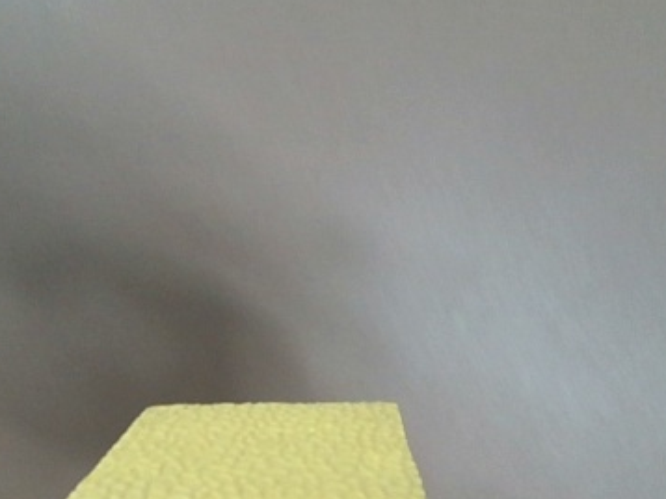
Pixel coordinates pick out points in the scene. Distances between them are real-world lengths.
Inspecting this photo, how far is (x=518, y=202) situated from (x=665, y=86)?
66 millimetres

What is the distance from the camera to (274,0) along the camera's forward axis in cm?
26.5

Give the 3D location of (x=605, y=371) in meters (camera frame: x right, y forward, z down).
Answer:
(0.101, 0.266, 0.045)

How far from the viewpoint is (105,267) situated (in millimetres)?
264

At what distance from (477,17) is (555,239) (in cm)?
8.4

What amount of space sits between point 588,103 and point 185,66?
0.14 m

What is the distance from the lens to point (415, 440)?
0.870 feet

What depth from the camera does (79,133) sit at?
0.26 metres

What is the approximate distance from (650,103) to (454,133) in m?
0.07

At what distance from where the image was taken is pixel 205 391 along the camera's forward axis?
265mm

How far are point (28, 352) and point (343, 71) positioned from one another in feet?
0.51

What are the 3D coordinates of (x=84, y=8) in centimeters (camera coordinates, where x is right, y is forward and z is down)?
(-8.9, 26.4, -8.6)

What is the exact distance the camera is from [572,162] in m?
0.27

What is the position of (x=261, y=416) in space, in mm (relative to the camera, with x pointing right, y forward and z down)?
(-16, 159, 37)

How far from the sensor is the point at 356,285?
26.5 cm

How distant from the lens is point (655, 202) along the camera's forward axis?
0.27 metres

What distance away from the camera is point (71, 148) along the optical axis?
26.4 cm
